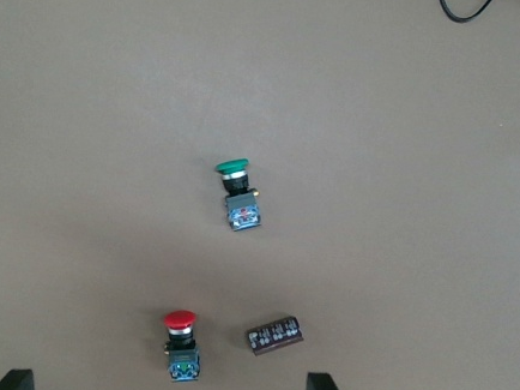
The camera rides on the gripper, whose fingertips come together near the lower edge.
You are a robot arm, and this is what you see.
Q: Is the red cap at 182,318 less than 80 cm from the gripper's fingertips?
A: Yes
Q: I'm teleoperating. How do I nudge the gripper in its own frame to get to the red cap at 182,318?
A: Left by 1.2 cm / down by 10.6 cm / forward by 37.4 cm
